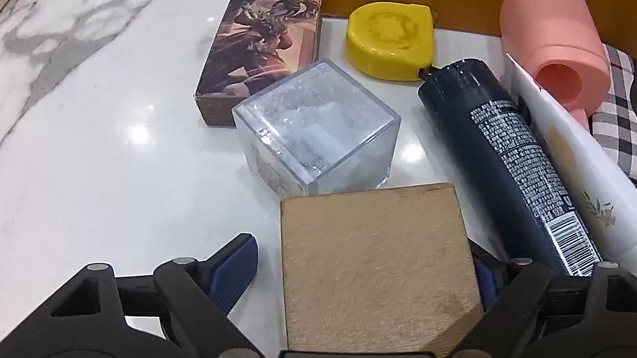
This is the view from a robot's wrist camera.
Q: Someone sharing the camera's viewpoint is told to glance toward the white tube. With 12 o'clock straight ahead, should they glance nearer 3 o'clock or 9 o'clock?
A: 3 o'clock
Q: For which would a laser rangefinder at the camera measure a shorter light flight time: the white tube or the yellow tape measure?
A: The white tube
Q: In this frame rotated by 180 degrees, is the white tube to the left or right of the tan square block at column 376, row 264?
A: Left
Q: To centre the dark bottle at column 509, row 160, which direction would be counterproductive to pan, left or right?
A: Left
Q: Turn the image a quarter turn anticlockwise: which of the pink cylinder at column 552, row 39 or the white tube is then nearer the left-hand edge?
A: The pink cylinder
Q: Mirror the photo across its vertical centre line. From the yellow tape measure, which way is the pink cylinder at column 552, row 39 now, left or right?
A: Left
